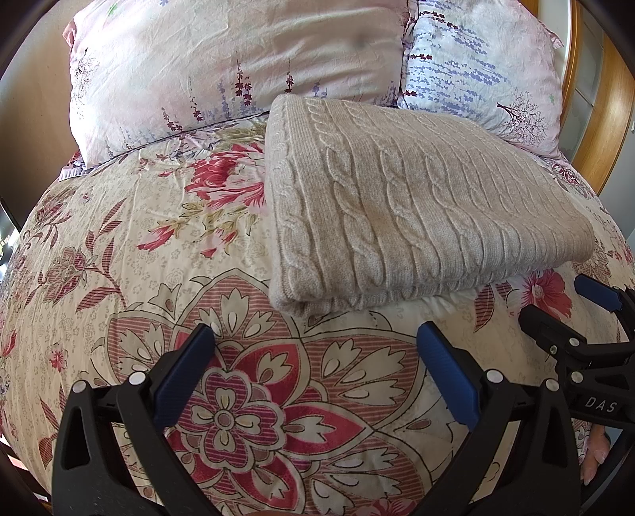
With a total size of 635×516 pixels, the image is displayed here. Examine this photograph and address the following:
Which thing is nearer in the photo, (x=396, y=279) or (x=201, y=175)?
(x=396, y=279)

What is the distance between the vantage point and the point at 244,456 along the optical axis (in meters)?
0.078

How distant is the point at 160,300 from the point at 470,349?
178 millimetres

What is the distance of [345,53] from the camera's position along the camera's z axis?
0.225m

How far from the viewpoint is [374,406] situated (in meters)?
0.090

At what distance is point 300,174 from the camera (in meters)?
0.114

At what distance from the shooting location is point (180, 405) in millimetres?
68

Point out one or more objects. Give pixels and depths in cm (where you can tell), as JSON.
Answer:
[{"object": "beige cable-knit sweater", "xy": [405, 206]}, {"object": "floral bed cover", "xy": [139, 258], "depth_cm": 14.5}]

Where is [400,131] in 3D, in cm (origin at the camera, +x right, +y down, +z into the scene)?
(5.6, -8.6, 14.1)

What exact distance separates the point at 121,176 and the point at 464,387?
1.172 ft

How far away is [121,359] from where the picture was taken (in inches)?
3.94

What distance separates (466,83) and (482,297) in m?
0.329

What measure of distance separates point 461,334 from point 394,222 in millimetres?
71

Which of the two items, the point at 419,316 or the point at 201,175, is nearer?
the point at 419,316

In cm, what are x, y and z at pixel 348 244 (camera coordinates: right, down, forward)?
(1.4, -0.7, 10.3)

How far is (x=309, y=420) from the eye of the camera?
0.088 m

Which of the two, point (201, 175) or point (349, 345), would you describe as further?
point (201, 175)

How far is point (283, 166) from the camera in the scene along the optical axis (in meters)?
0.118
